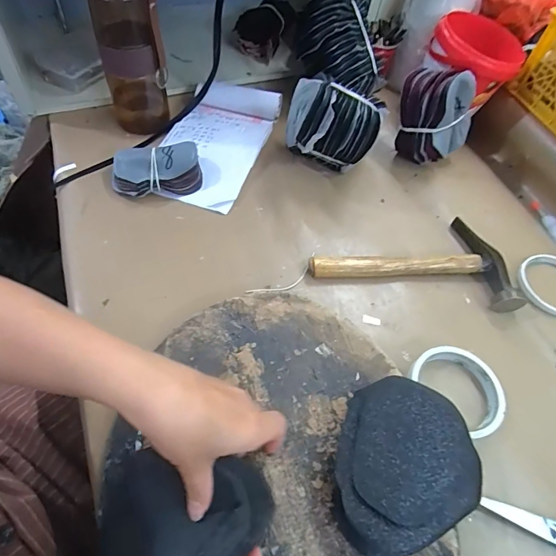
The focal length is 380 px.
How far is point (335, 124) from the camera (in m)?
0.464
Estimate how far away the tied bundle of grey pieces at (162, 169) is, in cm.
50.9
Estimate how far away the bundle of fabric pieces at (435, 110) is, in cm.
54.4
